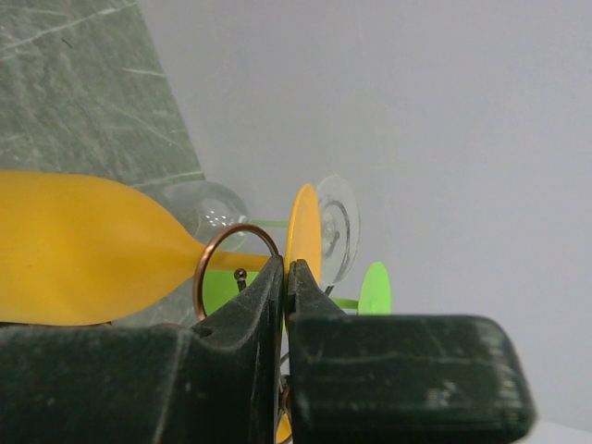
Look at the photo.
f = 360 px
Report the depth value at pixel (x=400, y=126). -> Close to 397 mm.
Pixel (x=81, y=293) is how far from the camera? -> I'd estimate 160 mm.
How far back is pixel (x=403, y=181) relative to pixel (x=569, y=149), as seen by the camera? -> 98 mm, approximately.
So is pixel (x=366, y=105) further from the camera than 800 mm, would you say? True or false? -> False.
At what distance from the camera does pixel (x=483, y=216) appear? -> Looks like 400 mm.
